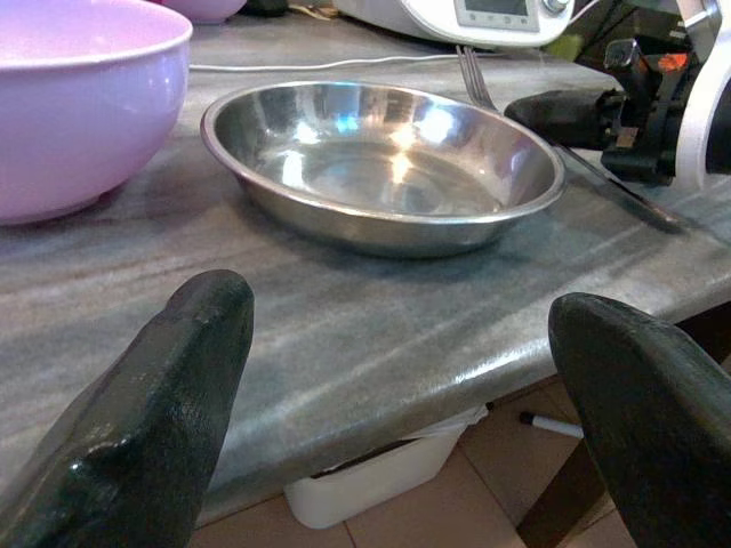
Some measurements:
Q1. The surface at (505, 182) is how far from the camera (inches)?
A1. Close to 8.7 in.

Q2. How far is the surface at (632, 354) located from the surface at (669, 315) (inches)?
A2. About 5.1 in, straight-line.

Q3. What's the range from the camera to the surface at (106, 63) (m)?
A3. The surface at (106, 63) sits about 0.126 m away.

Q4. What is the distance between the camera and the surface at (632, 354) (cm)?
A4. Maybe 7.3 cm.

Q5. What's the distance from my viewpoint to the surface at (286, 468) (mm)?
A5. Somewhere near 114 mm.

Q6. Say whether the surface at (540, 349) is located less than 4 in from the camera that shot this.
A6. no

